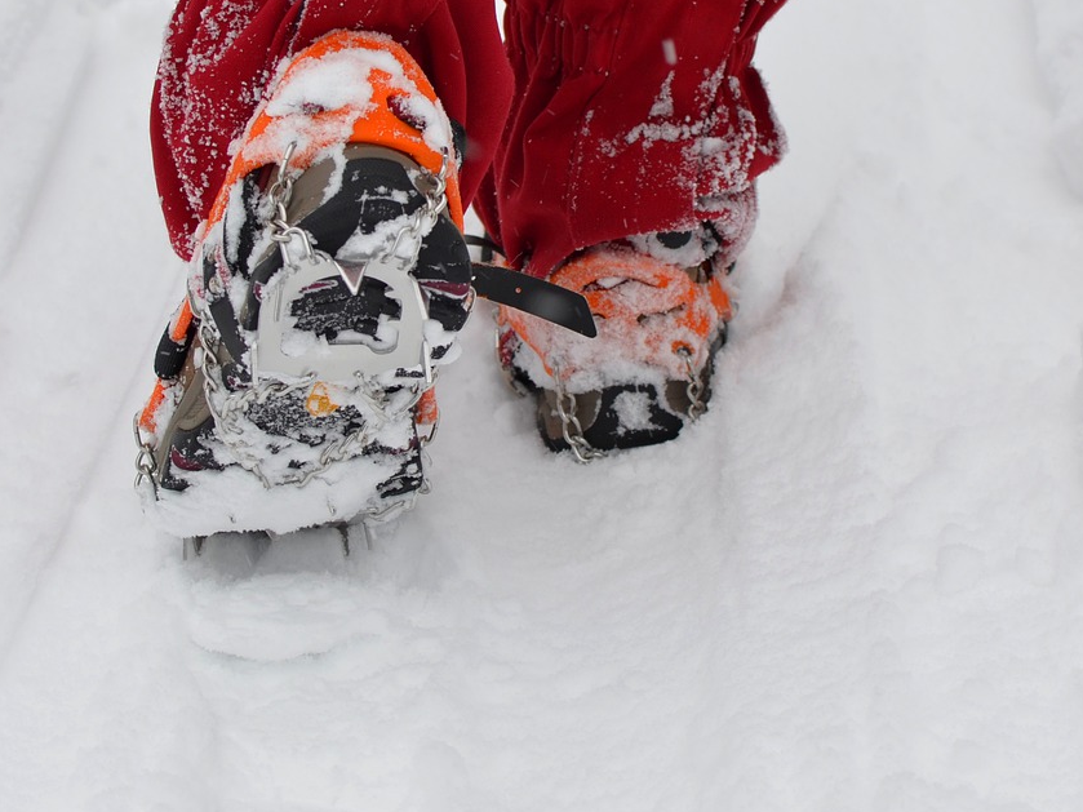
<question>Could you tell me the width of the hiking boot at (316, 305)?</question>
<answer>approx. 12.9 centimetres</answer>
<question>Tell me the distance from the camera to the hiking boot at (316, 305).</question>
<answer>approx. 97.9 centimetres</answer>
